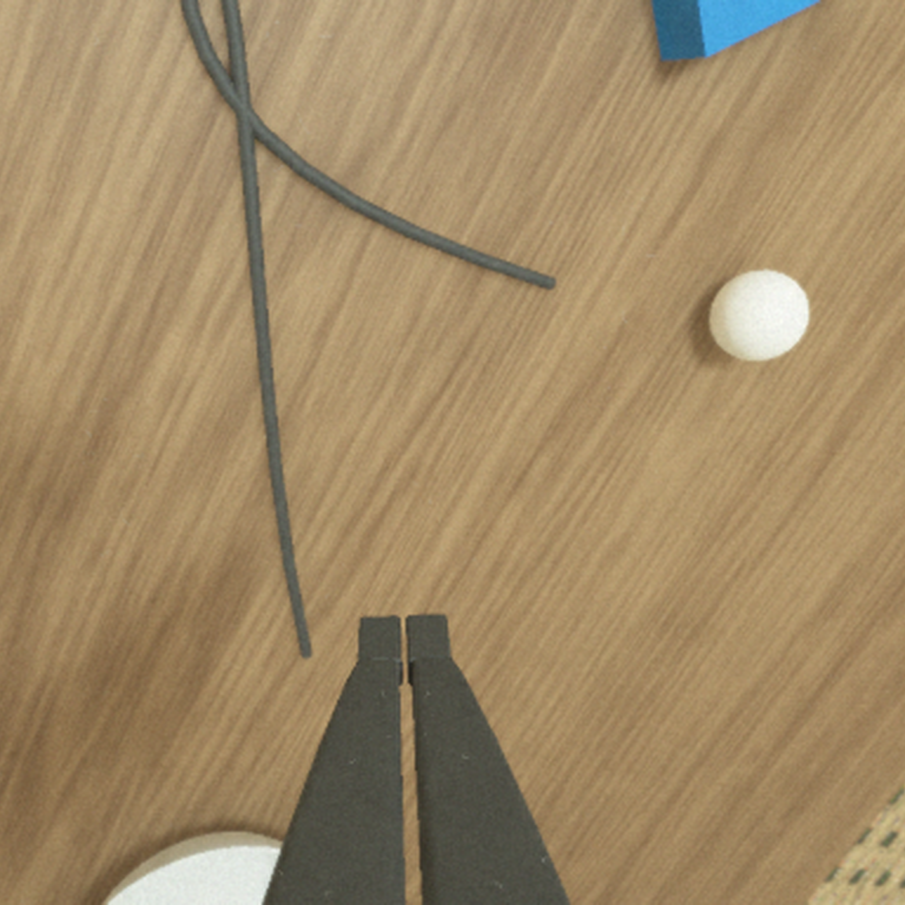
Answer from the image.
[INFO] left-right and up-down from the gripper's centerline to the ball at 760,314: 0.167 meters to the right, 0.017 meters up
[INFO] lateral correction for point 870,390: right
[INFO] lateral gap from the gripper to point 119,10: 0.088 meters to the left
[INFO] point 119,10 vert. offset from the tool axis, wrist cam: 0.130 meters up
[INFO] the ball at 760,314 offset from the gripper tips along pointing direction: 0.195 meters
